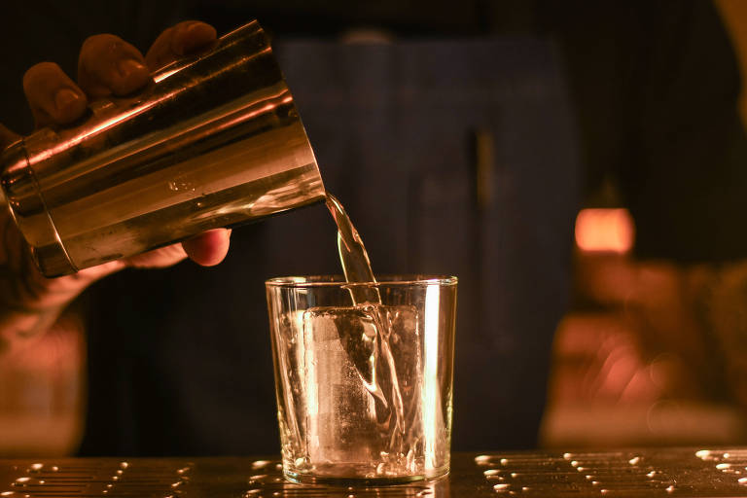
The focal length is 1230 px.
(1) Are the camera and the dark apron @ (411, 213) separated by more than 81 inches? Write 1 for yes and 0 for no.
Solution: 0
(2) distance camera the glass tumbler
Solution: ~20.9 inches
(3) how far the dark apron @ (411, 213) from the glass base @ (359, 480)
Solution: ~19.3 inches
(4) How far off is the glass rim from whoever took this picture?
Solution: ~22.3 inches
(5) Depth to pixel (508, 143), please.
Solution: ~40.0 inches
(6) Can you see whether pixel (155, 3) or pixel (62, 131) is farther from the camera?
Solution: pixel (155, 3)
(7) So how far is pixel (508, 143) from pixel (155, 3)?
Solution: ~12.3 inches
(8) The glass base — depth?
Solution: ~20.7 inches
